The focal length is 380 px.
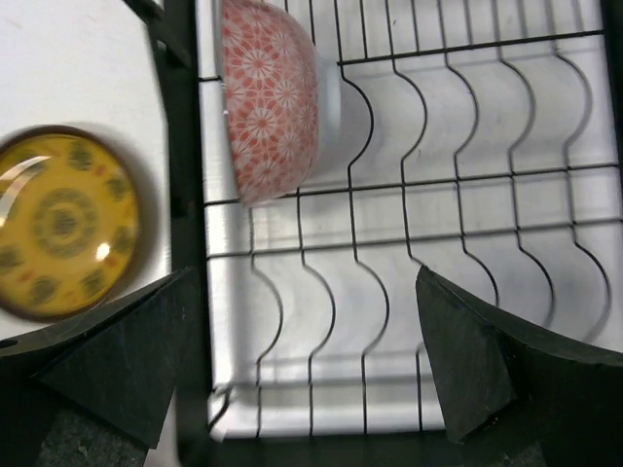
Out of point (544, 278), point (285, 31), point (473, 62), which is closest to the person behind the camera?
point (285, 31)

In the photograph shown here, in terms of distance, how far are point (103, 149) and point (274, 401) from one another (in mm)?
228

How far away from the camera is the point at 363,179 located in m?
0.271

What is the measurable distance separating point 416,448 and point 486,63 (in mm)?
266

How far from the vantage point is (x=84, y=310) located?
286 mm

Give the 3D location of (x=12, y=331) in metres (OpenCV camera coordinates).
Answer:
(-0.243, 0.079, 0.299)

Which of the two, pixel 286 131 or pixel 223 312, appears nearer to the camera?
pixel 286 131

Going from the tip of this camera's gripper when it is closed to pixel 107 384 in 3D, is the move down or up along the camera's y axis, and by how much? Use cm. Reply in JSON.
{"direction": "down", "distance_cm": 1.8}

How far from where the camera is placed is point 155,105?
0.981ft

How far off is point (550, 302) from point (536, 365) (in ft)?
0.710

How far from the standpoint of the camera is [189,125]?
0.249 meters

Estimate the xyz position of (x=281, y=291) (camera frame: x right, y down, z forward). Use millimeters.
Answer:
(-27, 43, 274)

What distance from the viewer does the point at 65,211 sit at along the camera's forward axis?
0.299 meters

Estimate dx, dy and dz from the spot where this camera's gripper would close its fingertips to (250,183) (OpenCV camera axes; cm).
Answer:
(-3.0, -4.3, 4.6)

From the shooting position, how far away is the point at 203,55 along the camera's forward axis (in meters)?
0.297

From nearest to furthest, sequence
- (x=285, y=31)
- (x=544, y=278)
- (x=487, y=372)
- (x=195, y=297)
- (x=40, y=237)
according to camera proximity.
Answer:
(x=487, y=372) < (x=195, y=297) < (x=285, y=31) < (x=544, y=278) < (x=40, y=237)

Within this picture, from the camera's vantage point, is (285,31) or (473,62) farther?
(473,62)

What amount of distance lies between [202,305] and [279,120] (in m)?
0.140

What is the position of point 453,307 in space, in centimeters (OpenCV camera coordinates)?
(3.8, 2.2, 10.9)

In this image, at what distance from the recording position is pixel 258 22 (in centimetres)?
17.5

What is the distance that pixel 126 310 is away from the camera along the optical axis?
10.0 centimetres

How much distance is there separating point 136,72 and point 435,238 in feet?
0.869

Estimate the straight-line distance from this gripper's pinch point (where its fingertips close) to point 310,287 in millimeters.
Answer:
123

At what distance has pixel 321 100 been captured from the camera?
19.8 centimetres

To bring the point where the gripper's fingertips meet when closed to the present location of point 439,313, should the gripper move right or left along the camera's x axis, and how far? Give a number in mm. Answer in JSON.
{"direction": "right", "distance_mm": 44}

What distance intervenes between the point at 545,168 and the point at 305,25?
0.668ft
